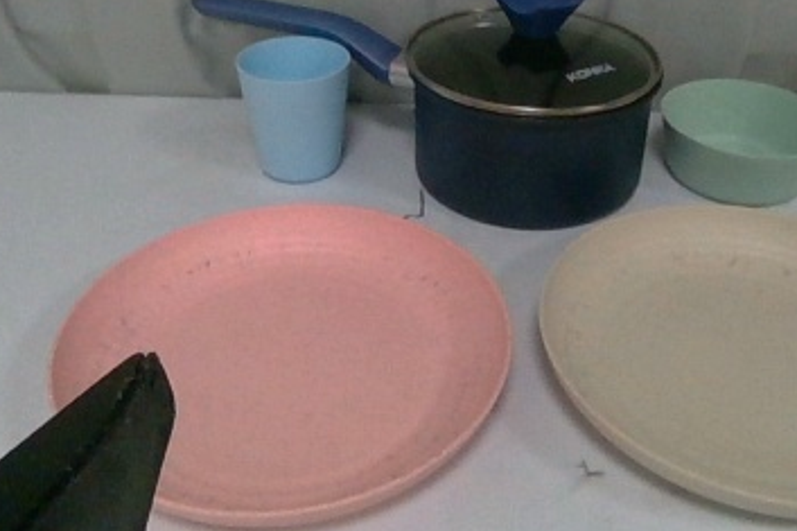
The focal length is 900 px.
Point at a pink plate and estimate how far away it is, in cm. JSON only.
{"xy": [333, 342], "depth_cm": 48.3}
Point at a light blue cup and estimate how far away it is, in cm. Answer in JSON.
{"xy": [292, 75], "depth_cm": 63.6}
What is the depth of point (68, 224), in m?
0.585
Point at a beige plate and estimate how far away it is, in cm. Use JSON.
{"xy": [734, 342], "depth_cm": 48.0}
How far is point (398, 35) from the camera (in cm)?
68.0
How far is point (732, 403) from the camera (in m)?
0.441
